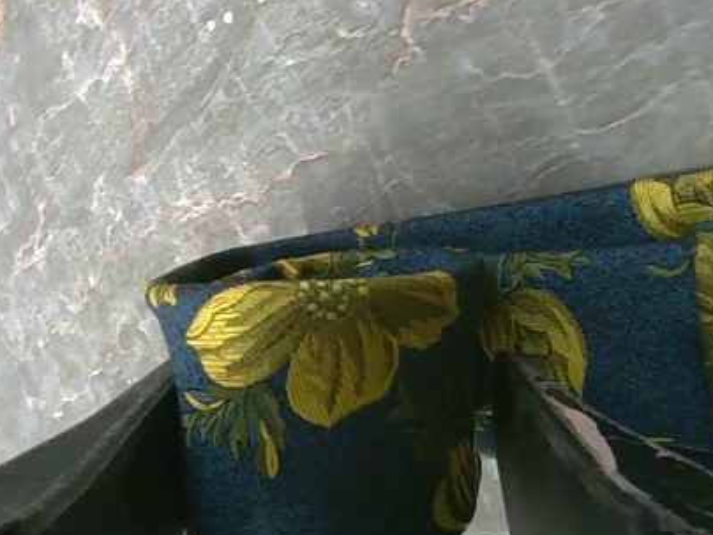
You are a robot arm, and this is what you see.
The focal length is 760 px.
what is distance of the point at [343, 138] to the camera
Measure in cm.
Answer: 17.3cm
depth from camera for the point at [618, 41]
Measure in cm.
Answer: 12.6cm
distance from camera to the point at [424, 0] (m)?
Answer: 0.150m
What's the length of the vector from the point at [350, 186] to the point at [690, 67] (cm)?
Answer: 7.8cm
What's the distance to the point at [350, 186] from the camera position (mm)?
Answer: 175mm
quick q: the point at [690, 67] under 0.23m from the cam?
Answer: Yep
